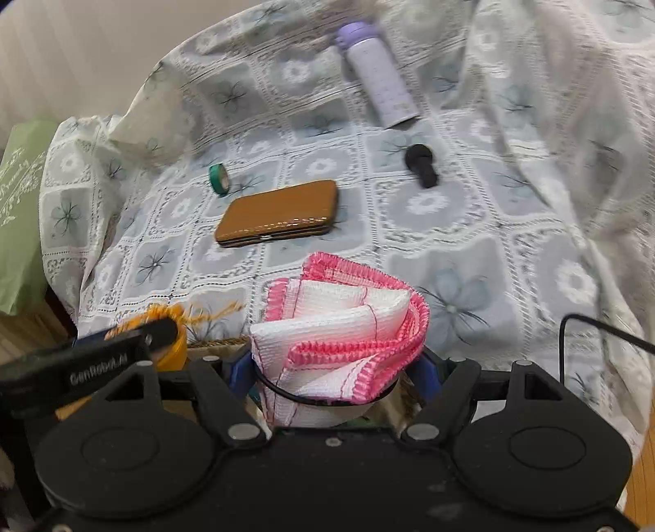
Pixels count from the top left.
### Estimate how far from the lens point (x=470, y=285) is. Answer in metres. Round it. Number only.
0.24

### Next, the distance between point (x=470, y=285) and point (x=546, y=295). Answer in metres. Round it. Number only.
0.07

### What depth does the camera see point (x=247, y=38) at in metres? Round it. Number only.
0.39

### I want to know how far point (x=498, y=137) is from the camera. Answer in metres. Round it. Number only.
0.34

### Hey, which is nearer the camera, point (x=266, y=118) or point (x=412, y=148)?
point (x=412, y=148)

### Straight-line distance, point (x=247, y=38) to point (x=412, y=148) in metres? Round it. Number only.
0.35

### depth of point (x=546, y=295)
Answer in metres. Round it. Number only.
0.21

